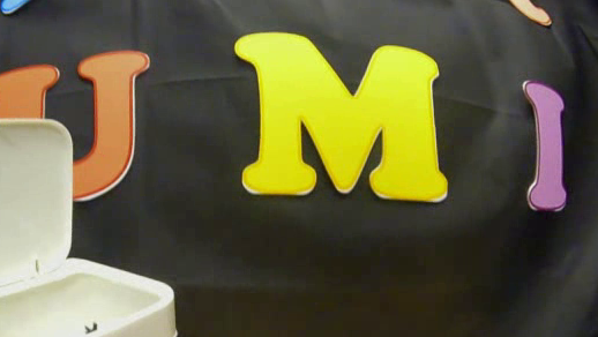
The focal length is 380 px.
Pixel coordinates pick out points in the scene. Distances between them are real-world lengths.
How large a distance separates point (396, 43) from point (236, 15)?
0.267 m

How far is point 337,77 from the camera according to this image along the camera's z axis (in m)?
0.576

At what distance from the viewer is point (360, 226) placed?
567 millimetres

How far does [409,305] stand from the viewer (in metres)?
0.609

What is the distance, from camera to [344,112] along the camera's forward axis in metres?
0.568

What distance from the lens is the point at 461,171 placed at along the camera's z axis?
60.1 centimetres

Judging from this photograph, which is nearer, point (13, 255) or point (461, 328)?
point (13, 255)

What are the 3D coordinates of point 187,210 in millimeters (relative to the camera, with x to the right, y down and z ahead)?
(-165, 70, 528)

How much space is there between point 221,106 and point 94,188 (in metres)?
0.242

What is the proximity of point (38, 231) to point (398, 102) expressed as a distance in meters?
0.549

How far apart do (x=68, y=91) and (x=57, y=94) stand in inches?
0.84

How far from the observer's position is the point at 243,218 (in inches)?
21.28

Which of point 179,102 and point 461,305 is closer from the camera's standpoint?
point 179,102

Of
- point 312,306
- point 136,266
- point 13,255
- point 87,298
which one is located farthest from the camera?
point 312,306

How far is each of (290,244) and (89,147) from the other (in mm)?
354

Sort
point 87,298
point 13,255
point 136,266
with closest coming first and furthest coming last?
point 13,255, point 87,298, point 136,266

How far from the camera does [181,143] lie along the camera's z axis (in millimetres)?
534

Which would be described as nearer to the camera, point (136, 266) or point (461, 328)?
point (136, 266)

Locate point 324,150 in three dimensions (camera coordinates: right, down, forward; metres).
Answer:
(0.040, -0.031, 0.557)

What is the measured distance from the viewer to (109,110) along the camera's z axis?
0.523m

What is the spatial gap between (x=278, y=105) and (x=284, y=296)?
1.101ft

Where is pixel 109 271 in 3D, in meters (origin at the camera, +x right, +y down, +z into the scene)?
(-0.180, 0.109, 0.304)

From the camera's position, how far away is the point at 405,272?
59.2 centimetres
